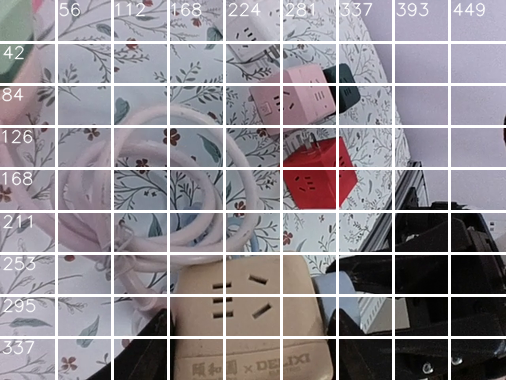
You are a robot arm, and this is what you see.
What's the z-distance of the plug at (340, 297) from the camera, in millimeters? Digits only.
101
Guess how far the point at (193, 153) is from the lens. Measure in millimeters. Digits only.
237
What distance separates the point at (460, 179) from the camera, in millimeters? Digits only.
601
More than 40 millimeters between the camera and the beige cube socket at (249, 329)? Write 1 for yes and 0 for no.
1
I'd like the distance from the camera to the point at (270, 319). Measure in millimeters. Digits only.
87
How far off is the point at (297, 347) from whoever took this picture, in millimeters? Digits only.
77
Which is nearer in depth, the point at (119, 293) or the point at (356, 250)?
point at (119, 293)
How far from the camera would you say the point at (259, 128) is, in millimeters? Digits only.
285
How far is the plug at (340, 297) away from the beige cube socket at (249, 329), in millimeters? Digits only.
41
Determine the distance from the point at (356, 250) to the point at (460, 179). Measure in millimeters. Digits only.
484
